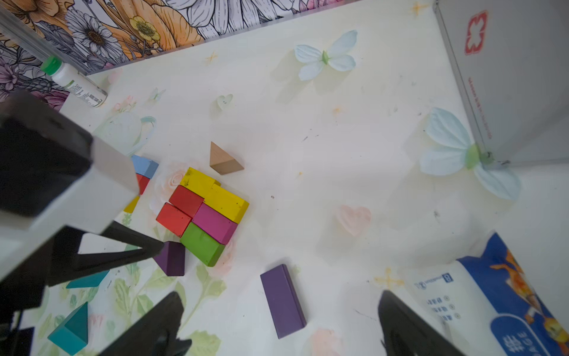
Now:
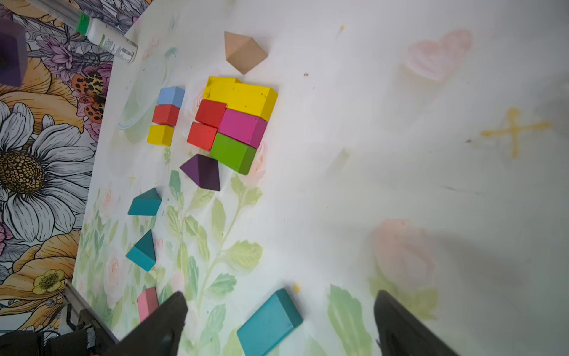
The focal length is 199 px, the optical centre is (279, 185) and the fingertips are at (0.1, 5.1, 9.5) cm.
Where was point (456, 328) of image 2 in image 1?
out of view
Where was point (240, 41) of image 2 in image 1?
[224, 157]
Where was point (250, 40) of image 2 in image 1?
[233, 159]
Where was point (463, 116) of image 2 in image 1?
[365, 264]
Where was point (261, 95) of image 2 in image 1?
[237, 204]
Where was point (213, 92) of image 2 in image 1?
[191, 183]
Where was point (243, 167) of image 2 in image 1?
[212, 261]
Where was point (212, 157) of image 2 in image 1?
[181, 243]
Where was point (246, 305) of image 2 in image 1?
out of view
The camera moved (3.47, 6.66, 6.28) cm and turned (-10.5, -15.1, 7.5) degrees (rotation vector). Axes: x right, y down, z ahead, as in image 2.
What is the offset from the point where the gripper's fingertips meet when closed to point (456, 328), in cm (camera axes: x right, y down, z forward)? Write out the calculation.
In image 1: out of view, so can't triangulate
Depth by eye ≈ 11.6 cm
Right of the camera ≈ 10.4 cm
Down from the camera ≈ 7.8 cm
From the fingertips = (right, down, depth) − fingertips = (10.4, 7.8, 11.6) − (0.1, 5.1, 9.5) = (10.3, 2.7, 2.1) cm
Between the fingers? no
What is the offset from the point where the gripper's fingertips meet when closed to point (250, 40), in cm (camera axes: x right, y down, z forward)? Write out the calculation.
In image 1: (233, 159)
Lens distortion: small, but non-square pixels can throw off triangulation
Depth by eye ≈ 21.9 cm
Right of the camera ≈ -3.2 cm
Down from the camera ≈ -14.9 cm
From the fingertips = (right, down, depth) − fingertips = (-3.2, -14.9, 21.9) − (0.1, 5.1, 9.5) = (-3.3, -20.0, 12.4) cm
Between the fingers? no
